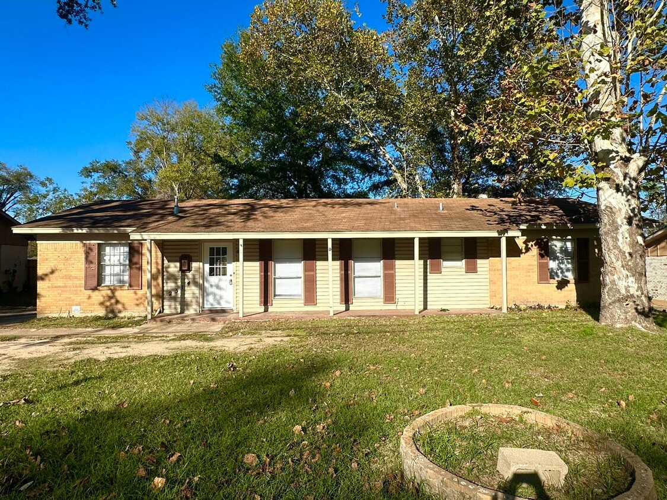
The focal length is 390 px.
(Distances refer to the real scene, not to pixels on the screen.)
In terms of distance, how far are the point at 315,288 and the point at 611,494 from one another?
9.69 metres

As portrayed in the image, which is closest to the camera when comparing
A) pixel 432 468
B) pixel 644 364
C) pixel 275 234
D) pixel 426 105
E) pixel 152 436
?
pixel 432 468

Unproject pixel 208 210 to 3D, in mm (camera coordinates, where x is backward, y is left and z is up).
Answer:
(-13617, 4315, 1380)

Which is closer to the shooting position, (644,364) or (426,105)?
(644,364)

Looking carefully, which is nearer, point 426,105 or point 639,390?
point 639,390

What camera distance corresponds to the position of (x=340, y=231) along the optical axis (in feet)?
35.6

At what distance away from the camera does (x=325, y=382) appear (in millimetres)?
5055

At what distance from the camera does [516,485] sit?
2654 mm

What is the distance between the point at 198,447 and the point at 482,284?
10.7 meters

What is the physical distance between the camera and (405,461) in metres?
2.89

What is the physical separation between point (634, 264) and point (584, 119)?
3.35m

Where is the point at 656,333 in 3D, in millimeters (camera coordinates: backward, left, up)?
(-8039, -6580, -1696)

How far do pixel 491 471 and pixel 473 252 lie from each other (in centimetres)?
1005

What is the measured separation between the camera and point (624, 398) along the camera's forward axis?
4.43m

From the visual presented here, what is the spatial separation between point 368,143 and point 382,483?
20.3m

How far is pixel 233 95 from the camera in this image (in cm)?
2544

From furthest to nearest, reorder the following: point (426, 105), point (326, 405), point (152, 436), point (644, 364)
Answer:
point (426, 105)
point (644, 364)
point (326, 405)
point (152, 436)

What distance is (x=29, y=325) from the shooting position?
10.2m

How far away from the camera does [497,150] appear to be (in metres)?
9.87

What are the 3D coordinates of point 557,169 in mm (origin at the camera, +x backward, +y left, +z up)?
(-8281, -4701, 1685)

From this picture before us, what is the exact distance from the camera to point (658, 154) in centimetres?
831

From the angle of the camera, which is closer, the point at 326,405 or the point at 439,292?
the point at 326,405

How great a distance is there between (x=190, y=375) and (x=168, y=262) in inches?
284
